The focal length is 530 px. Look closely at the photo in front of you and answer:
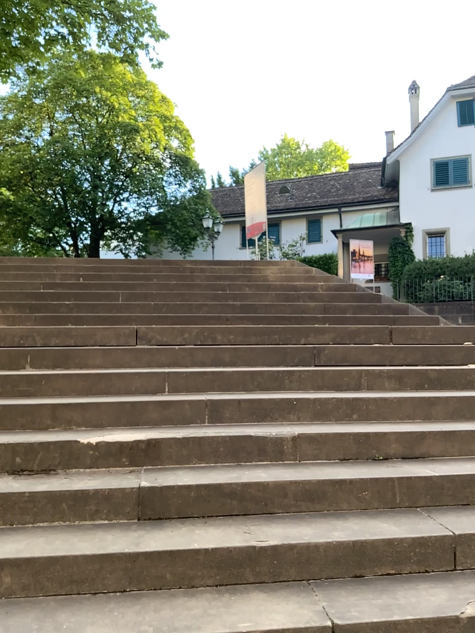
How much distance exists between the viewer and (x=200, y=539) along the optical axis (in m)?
2.00

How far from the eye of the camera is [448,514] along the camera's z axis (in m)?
2.28

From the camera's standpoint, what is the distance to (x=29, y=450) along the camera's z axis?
8.60 feet

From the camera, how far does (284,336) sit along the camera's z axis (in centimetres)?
393

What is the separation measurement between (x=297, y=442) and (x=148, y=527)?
3.12ft

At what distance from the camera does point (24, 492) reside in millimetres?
2311

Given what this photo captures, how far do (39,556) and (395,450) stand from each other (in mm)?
1731

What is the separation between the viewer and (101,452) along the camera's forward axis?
2.64 m

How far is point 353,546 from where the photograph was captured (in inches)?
80.0

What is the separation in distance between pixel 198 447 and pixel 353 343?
1.60 m

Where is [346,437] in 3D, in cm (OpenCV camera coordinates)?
(58, 68, 283)

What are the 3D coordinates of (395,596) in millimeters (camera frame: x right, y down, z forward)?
(567, 1019, 1889)

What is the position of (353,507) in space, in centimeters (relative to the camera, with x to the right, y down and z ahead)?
(52, 87, 235)

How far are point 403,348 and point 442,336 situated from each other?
431 mm

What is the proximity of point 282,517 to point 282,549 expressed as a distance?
271 mm

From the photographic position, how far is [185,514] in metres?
2.26

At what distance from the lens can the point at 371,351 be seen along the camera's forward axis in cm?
375
